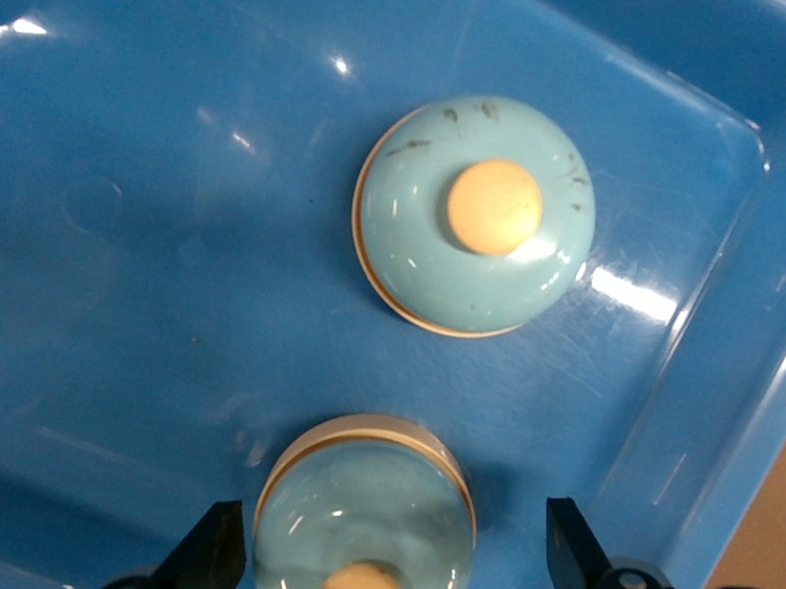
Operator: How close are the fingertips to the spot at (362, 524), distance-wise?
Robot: About 4.5 cm
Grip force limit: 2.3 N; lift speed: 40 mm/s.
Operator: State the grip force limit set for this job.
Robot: The grip force limit is 2.3 N.
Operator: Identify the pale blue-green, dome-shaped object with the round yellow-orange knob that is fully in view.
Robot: It looks like a glossy lid with a knob on top.
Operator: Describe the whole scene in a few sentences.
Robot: A shiny blue plastic tub with light scratches and bright reflections fills most of the view. Two rounded, pale blue-green items with yellow-orange knobs sit inside it, one of them cut off by the bottom edge. Two black gripper fingers reach in from the bottom, and a patch of brown surface shows at the lower right.
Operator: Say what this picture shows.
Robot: It shows a gripper's view of two knobbed, pale blue-green items in a blue plastic container.
